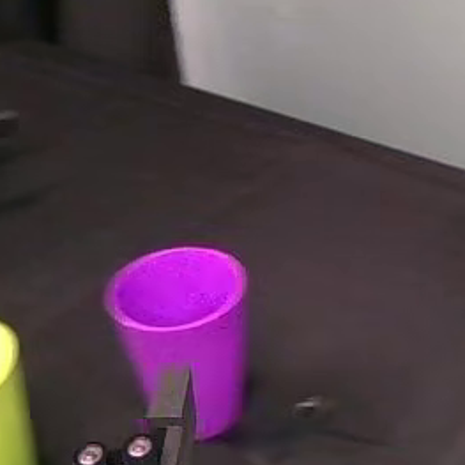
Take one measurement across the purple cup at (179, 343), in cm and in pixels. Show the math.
Actual size ~ 5.7 cm
Endpoints: (122, 343), (244, 343)
Size in pixels = 244 - 122 = 122 px
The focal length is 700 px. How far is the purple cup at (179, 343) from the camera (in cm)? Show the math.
Distance = focal length * actual size / size in pixels = 700 * 5.7 / 122 = 32.7 cm
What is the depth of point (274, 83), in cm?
108.6
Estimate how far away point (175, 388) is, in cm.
16.8
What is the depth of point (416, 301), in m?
0.43
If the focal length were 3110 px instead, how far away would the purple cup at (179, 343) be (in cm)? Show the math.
Distance = focal length * actual size / size in pixels = 3110 * 5.7 / 122 = 145.3 cm
